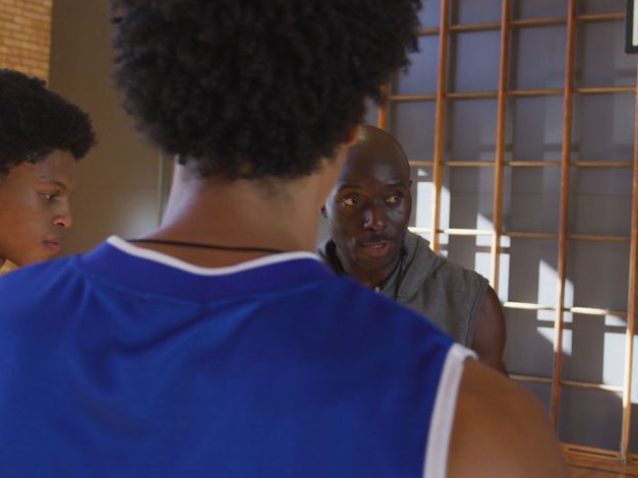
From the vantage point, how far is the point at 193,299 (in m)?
0.80

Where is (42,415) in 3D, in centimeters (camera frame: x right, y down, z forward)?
(-23, 15, 80)

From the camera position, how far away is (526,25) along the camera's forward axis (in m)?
6.77

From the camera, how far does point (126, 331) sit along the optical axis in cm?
80

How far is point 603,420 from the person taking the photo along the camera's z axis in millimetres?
6364

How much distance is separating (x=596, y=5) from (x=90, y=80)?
4.80 meters

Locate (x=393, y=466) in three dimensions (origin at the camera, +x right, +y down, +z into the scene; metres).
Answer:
(0.06, 0.18, 0.73)

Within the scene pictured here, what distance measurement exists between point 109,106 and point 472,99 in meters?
3.60

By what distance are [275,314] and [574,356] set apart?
19.8 ft

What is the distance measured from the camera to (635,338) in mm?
6221

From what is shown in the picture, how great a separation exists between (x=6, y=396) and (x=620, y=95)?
611 centimetres

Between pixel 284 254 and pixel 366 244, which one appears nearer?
pixel 284 254

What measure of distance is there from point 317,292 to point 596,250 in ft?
19.4

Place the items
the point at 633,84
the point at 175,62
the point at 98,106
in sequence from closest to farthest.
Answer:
1. the point at 175,62
2. the point at 633,84
3. the point at 98,106

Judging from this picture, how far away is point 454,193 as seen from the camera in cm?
702

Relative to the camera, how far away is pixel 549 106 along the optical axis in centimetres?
665

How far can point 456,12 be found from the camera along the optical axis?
712cm

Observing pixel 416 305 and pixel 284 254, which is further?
pixel 416 305

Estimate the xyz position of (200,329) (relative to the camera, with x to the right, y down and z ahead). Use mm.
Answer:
(-96, 74, 781)

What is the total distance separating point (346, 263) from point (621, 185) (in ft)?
14.9

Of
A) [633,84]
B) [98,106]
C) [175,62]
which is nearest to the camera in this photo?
[175,62]

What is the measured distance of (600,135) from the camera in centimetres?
642

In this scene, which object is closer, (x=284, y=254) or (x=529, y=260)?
(x=284, y=254)
